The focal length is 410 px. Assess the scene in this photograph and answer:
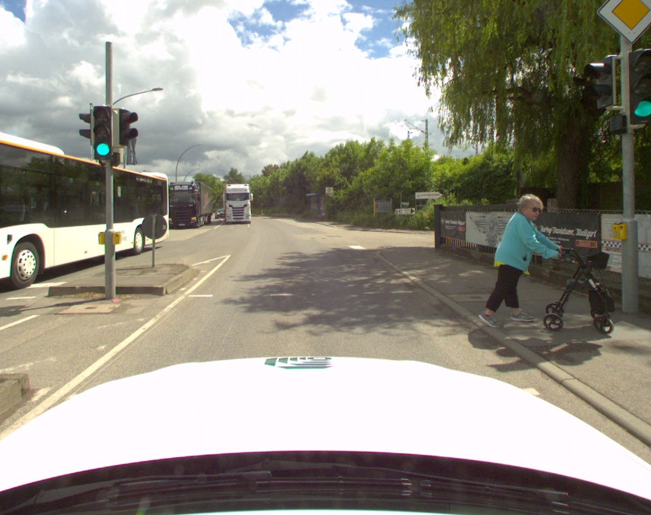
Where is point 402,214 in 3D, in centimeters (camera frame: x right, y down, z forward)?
(560, -321, 3075)

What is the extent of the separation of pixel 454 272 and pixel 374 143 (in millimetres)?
29970

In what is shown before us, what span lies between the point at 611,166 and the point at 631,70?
1700 centimetres

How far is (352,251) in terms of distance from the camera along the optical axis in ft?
45.7

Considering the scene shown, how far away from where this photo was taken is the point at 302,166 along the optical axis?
55479 mm

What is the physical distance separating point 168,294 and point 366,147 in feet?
108

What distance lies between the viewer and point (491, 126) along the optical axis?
14627mm

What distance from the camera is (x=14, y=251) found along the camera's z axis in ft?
24.5

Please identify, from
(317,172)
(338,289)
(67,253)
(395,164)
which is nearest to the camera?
(338,289)

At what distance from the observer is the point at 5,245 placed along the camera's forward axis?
7.20m

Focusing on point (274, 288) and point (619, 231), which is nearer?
point (619, 231)

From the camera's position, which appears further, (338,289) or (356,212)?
(356,212)

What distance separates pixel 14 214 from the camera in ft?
25.7

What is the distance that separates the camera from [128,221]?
12694 millimetres

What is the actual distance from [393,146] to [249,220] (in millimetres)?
16378

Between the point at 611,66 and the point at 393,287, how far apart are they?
14.7 ft

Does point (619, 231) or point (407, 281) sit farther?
point (407, 281)

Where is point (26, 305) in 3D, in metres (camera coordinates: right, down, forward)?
(-4.76, 0.76, 6.36)

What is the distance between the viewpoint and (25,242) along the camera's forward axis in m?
7.89

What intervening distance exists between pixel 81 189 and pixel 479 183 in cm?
2812

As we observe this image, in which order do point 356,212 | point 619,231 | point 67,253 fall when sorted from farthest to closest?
1. point 356,212
2. point 67,253
3. point 619,231

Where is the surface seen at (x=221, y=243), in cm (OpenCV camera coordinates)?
(-455, -60, 1774)

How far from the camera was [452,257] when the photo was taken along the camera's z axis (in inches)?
440
